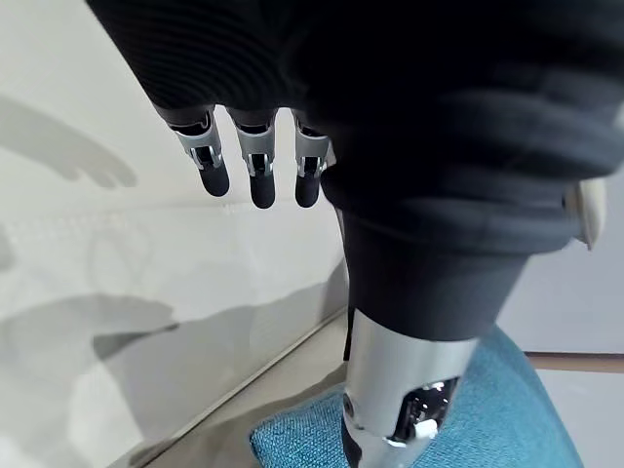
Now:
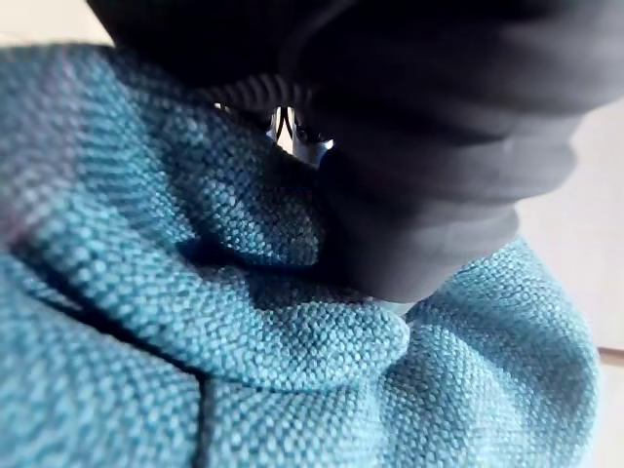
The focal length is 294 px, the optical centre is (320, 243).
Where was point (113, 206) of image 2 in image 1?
out of view
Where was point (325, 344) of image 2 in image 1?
out of view
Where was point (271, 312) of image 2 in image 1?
out of view
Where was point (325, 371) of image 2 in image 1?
out of view
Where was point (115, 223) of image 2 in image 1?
out of view
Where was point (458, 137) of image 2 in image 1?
moved
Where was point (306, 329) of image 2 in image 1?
out of view
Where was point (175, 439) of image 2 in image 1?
out of view
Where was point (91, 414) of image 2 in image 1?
out of view
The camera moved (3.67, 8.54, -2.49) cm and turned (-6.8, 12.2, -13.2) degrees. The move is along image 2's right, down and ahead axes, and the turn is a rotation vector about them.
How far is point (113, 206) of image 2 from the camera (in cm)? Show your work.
Same point in image 1: out of view, so can't triangulate
Estimated depth: about 6.9 cm
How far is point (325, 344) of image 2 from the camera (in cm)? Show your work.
Same point in image 1: out of view, so can't triangulate
Estimated depth: about 6.3 cm
